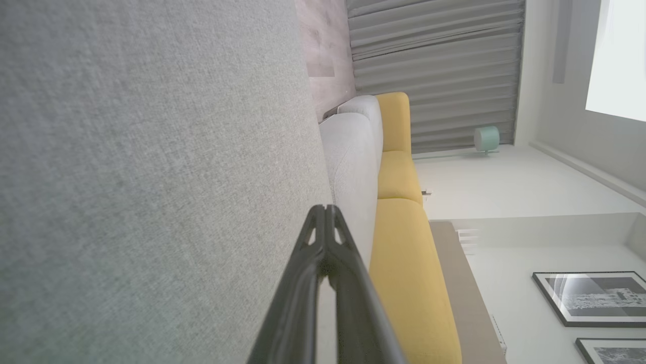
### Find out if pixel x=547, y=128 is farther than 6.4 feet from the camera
yes

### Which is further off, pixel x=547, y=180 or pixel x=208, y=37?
pixel x=547, y=180

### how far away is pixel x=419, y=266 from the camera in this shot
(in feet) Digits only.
4

